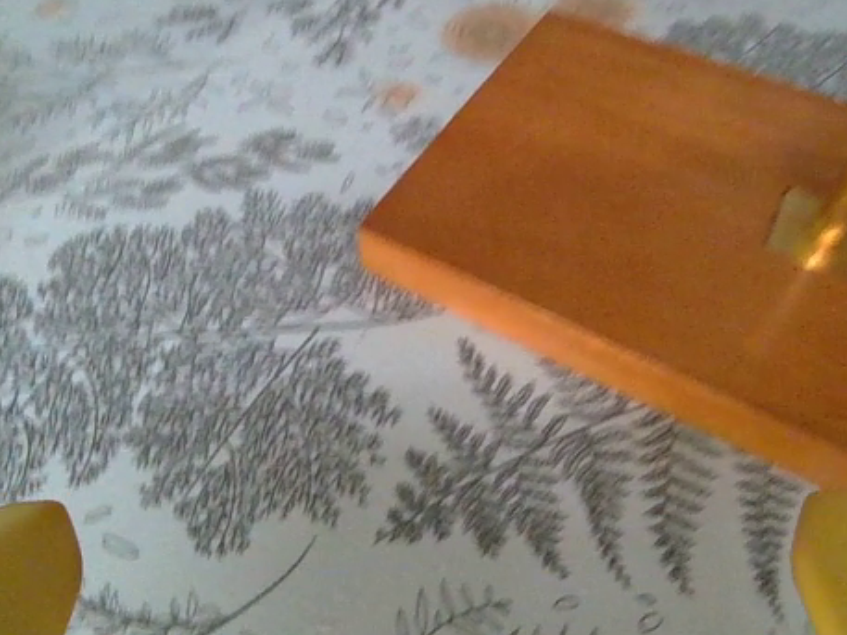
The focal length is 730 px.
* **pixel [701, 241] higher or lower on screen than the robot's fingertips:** higher
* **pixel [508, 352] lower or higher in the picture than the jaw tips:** higher
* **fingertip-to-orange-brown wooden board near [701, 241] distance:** 12.3 cm
